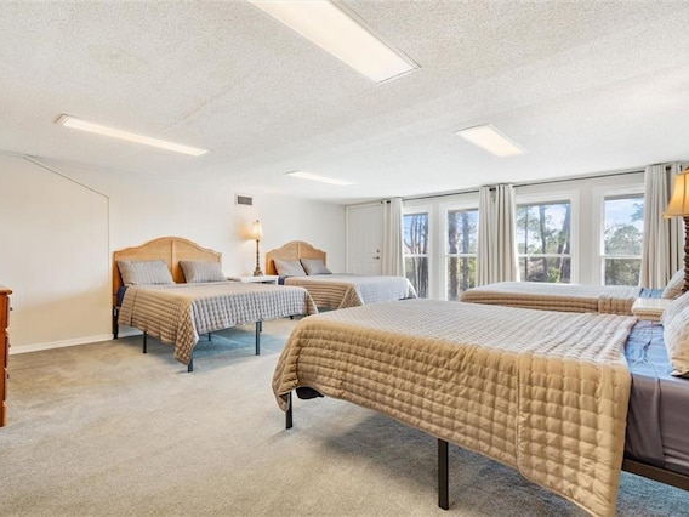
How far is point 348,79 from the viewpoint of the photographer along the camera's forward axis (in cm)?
218

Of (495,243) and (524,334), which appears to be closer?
(524,334)

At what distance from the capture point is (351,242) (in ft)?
25.8

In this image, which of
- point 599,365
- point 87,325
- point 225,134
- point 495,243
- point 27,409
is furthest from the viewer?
point 495,243

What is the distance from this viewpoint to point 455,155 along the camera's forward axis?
156 inches

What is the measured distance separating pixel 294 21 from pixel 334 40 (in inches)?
9.5

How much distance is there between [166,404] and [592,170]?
17.6ft

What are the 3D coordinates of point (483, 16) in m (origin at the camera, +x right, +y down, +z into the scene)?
(0.61, -1.06, 1.58)

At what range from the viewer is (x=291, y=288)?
14.1ft

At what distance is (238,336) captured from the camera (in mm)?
4584

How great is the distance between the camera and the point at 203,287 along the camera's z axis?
4.36 metres

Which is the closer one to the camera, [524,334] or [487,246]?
[524,334]

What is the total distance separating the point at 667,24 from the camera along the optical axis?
1.64 meters

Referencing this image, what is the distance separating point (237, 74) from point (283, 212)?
457 cm

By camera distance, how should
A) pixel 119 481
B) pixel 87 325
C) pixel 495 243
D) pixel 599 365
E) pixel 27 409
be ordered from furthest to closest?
pixel 495 243
pixel 87 325
pixel 27 409
pixel 119 481
pixel 599 365

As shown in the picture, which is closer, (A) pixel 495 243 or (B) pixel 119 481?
(B) pixel 119 481

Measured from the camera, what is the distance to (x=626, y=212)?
482 cm

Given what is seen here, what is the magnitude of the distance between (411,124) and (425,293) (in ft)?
14.7

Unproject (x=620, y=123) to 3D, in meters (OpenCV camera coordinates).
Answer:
(2.24, -1.10, 2.94)

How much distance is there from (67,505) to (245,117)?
8.27 ft

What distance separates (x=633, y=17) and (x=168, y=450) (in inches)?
121

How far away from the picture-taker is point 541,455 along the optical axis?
1.24m

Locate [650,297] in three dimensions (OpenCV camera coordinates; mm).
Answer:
(2503, 322, 2963)
